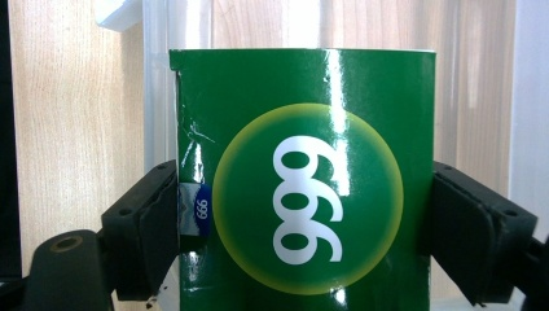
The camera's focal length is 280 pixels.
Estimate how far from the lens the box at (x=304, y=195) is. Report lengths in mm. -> 79 mm
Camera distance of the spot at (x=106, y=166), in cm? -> 18.7 cm
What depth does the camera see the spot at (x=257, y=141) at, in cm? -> 7.8 cm
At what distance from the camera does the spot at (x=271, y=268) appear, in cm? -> 8.2 cm
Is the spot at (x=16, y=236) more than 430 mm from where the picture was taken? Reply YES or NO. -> NO
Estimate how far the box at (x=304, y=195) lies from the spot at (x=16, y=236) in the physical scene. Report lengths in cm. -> 22.4 cm
